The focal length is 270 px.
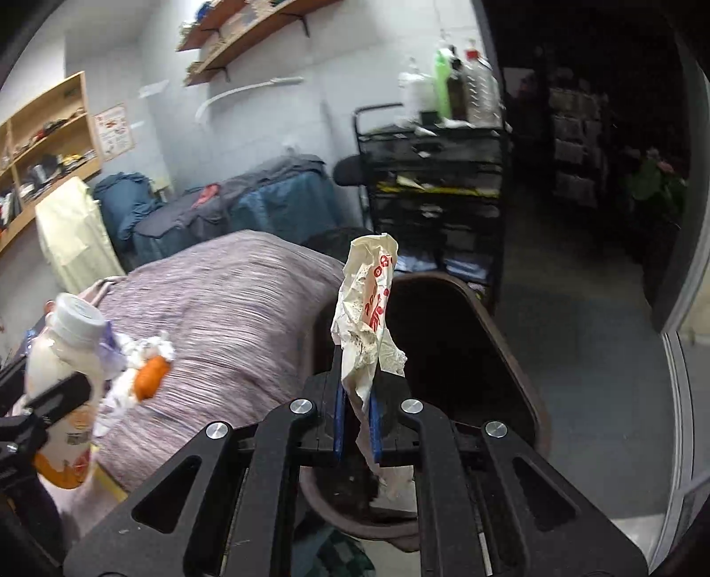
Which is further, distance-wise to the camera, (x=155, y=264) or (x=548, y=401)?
(x=548, y=401)

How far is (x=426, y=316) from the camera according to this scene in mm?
392

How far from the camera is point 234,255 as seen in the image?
1.284ft

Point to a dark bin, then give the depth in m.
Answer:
[459, 348], 0.364 m

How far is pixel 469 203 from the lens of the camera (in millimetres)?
567

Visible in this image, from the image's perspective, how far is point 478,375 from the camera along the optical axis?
0.310 m

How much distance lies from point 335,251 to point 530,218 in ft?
5.950

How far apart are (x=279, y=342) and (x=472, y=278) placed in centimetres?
51.7

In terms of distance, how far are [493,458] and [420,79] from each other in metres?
0.774

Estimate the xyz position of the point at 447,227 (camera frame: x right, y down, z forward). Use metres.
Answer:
(0.223, -0.147, 0.632)

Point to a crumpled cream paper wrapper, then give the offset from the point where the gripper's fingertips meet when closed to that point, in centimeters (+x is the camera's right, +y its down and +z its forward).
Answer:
[365,311], offset (0.2, -2.8, -3.6)

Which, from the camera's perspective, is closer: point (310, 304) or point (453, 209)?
point (310, 304)

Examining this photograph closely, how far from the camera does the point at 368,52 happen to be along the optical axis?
2.631ft

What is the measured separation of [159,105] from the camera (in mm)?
1716

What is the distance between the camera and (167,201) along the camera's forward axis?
2335mm

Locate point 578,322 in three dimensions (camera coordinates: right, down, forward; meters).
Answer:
(1.044, 0.164, 0.966)

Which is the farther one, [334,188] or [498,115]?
[334,188]

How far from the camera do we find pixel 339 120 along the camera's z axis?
42.55 inches

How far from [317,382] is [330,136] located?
1.307 meters
